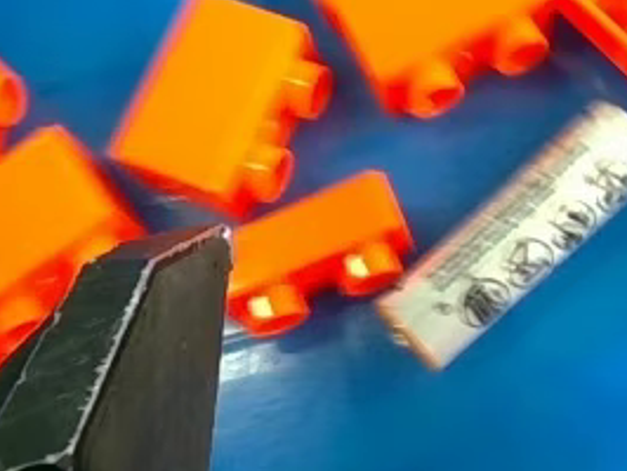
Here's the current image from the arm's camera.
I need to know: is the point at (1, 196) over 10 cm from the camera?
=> Yes
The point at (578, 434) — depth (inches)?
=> About 5.6 in
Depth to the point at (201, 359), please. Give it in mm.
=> About 94 mm
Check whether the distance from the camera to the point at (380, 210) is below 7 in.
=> Yes
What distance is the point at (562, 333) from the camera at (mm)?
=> About 146 mm
